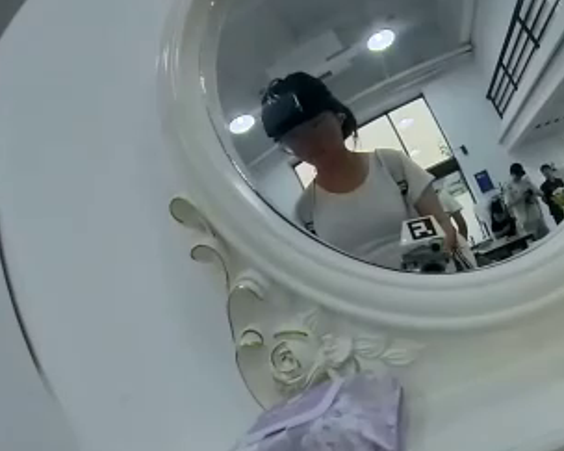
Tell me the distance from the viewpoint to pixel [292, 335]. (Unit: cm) 27.5 centimeters
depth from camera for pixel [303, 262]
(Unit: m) 0.270 meters
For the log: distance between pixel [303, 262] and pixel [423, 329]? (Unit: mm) 129 millimeters
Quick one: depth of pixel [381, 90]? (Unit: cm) 484.9 centimeters
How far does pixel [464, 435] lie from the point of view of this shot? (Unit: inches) 5.0 inches
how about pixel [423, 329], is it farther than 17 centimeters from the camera yes
